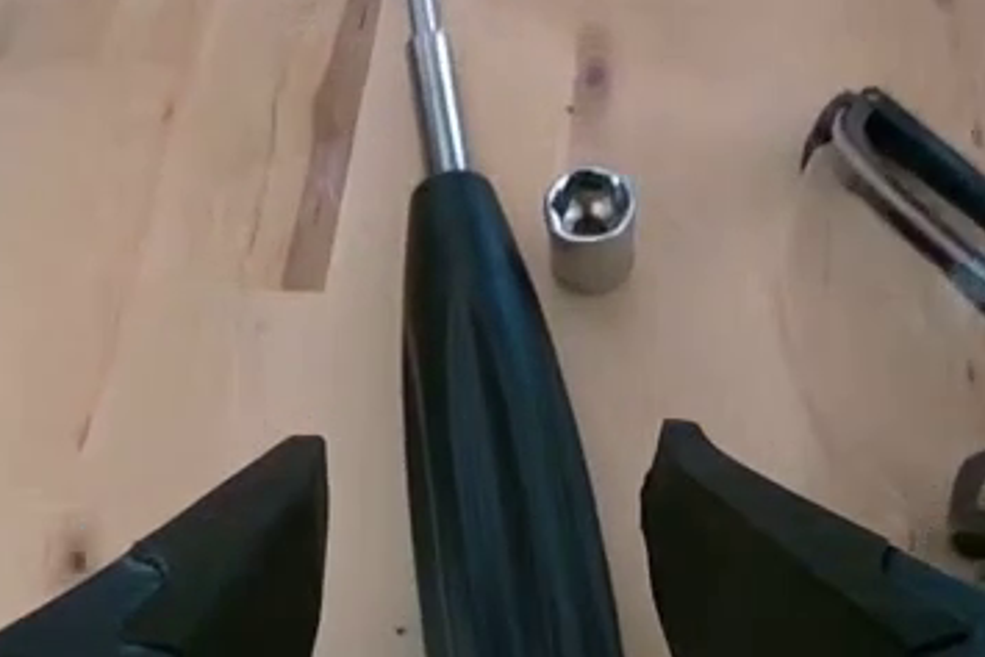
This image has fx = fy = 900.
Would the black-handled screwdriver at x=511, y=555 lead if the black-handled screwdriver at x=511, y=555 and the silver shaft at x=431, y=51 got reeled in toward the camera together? yes
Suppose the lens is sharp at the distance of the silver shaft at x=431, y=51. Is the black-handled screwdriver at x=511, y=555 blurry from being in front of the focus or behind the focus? in front of the focus
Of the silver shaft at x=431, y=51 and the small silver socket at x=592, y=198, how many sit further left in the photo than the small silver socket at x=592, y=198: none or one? one
